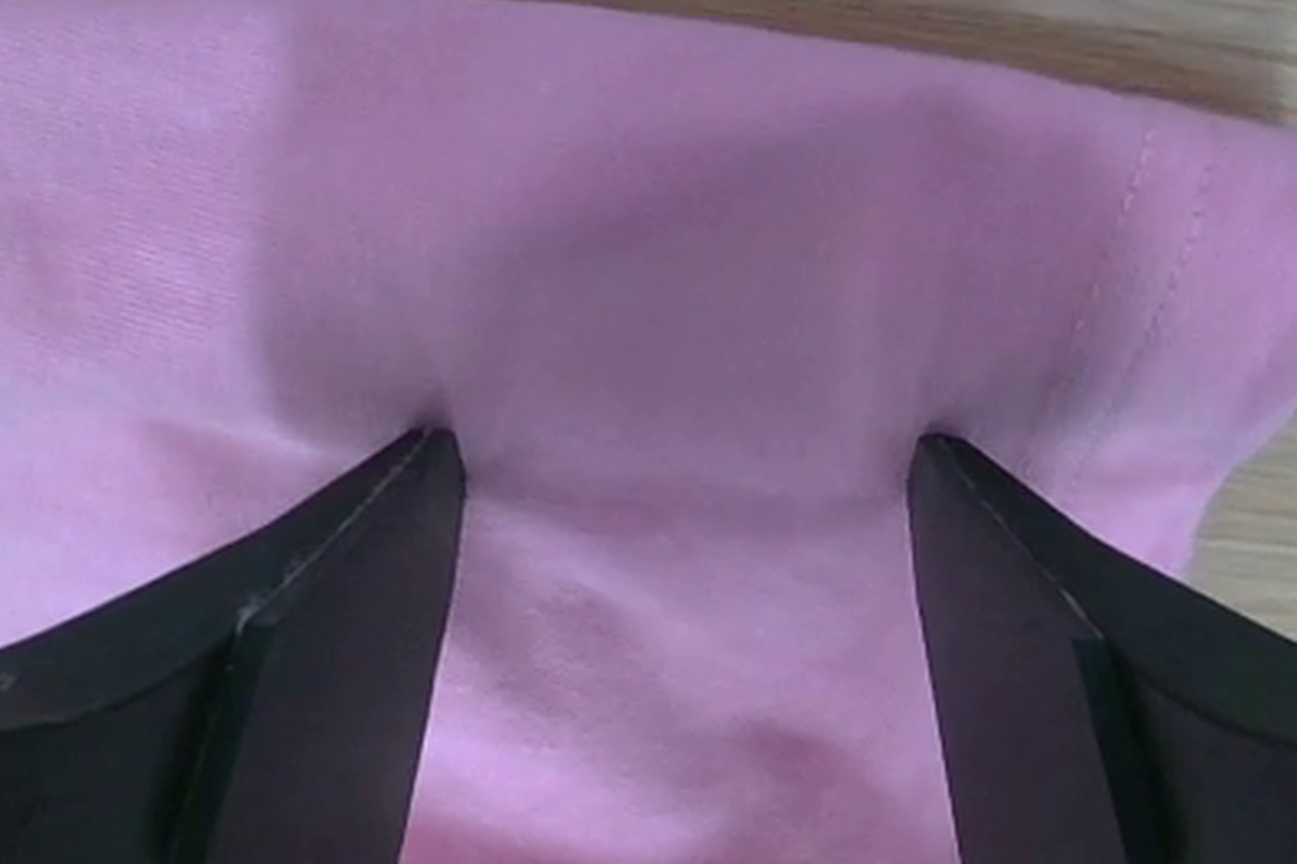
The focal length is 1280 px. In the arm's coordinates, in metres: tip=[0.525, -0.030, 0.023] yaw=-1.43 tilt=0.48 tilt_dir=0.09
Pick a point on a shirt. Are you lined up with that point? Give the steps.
Shirt: at (728, 239)
Spot straight below the gripper: (674, 439)
Gap right in the image ~ 0.007 m
Gap up in the image ~ 0.025 m
Image right, in the arm's axes = (cos(yaw), sin(yaw)) = (cos(-1.43), sin(-1.43)) = (0.140, -0.990)
Image up, in the arm's axes = (-sin(yaw), cos(yaw)) = (0.990, 0.140)
Move = gap right * image right + gap up * image up = 0.007 * (0.140, -0.990) + 0.025 * (0.990, 0.140) = (0.026, -0.003) m
Target = tip + move = (0.525, -0.030) + (0.026, -0.003) = (0.551, -0.033) m
Distance to move = sqrt(0.026**2 + (-0.003)**2) = 0.026 m
Lined up (within 0.02 m)? 0.026 >= 0.02, so no
